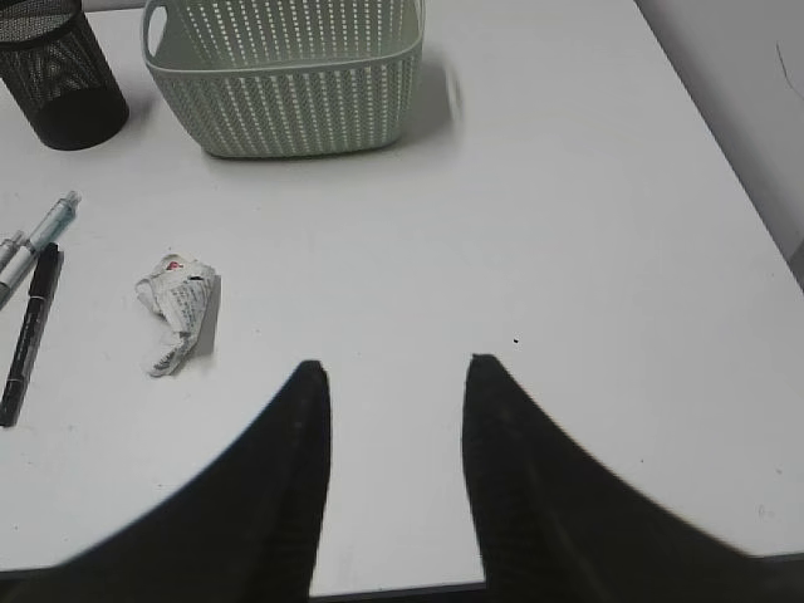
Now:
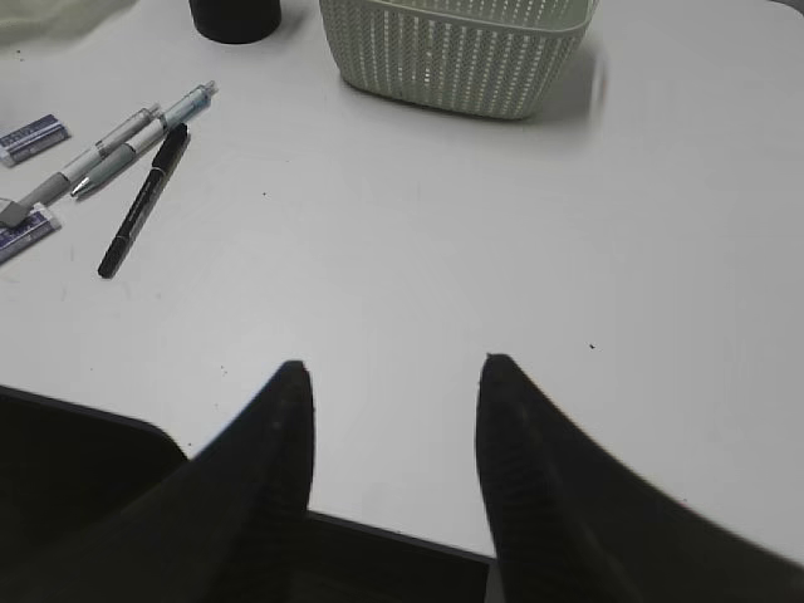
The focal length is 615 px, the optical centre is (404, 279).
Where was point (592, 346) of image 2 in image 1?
[515, 341]
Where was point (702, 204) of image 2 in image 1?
[578, 176]
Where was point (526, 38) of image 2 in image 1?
[368, 69]
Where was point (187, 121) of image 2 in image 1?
[56, 239]
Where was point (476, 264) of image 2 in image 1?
[386, 296]
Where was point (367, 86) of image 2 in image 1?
[232, 152]
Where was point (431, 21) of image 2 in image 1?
[272, 77]
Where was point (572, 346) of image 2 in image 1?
[497, 347]
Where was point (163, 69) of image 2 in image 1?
[18, 193]
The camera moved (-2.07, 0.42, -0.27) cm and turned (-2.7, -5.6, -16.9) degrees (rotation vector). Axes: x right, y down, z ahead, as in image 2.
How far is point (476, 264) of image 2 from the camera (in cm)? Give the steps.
In image 1: (386, 296)
Lens distortion: small
Without the rotation = (386, 296) rotated by (2.7, 5.6, 16.9) degrees = (445, 270)
Disparity in x = 445 − 476 = -31 px
Pixels from centre = 445 − 404 = 41 px
Depth = (focal length × move right − pixels from centre × move ahead) ÷ disparity = (615 × (-2.07) − 41 × (-0.27)) ÷ (-31) = (-1273.05 − (-11.07)) ÷ (-31) = -1261.98 ÷ (-31) = 40.7 cm
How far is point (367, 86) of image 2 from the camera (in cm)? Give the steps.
In image 1: (232, 152)
Lens distortion: small
Without the rotation = (232, 152) rotated by (2.7, 5.6, 16.9) degrees = (341, 89)
Disparity in x = 341 − 367 = -26 px
Pixels from centre = 341 − 404 = -63 px
Depth = (focal length × move right − pixels from centre × move ahead) ÷ disparity = (615 × (-2.07) − (-63) × (-0.27)) ÷ (-26) = (-1273.05 − 17.01) ÷ (-26) = -1290.06 ÷ (-26) = 49.6 cm
